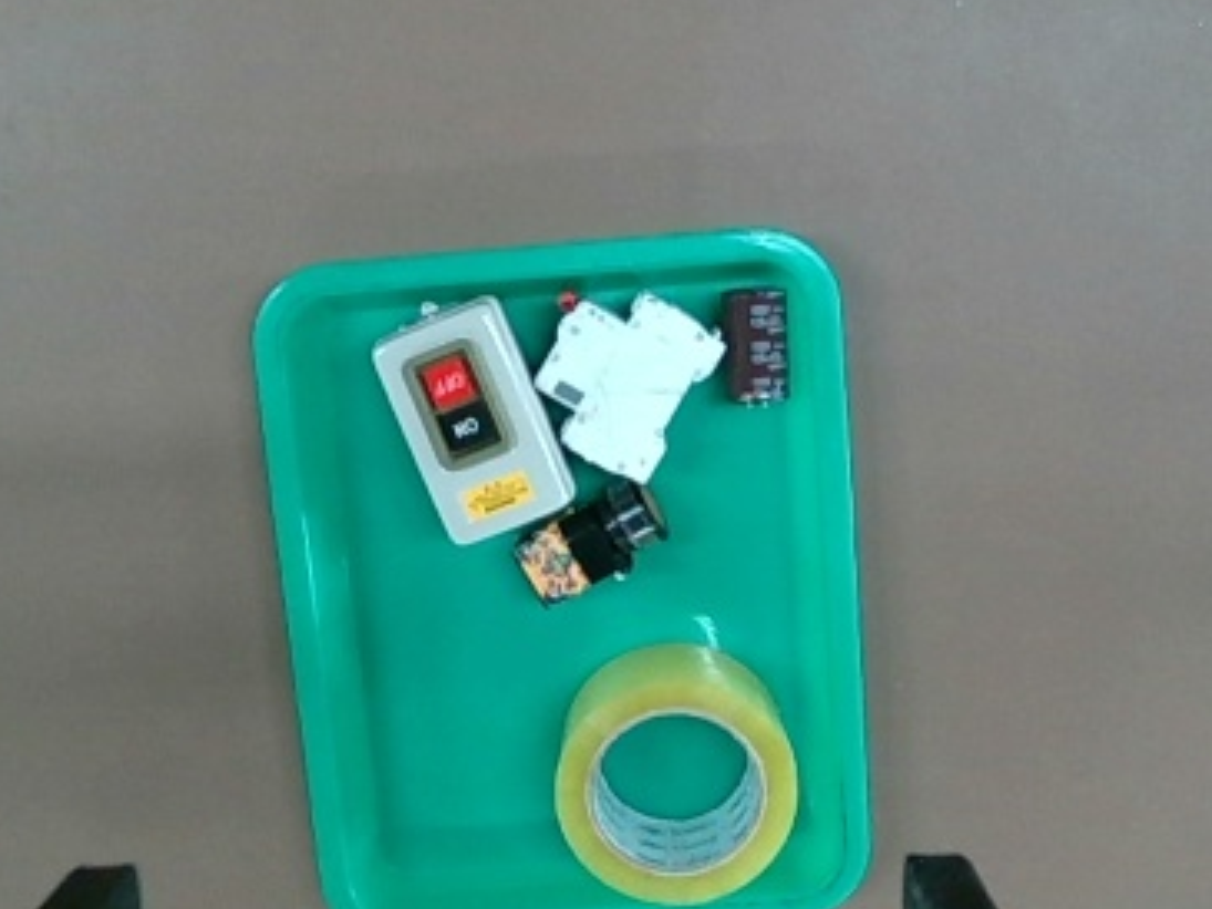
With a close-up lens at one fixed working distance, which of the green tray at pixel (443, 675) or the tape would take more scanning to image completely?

The green tray

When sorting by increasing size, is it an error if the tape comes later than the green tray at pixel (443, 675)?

Yes

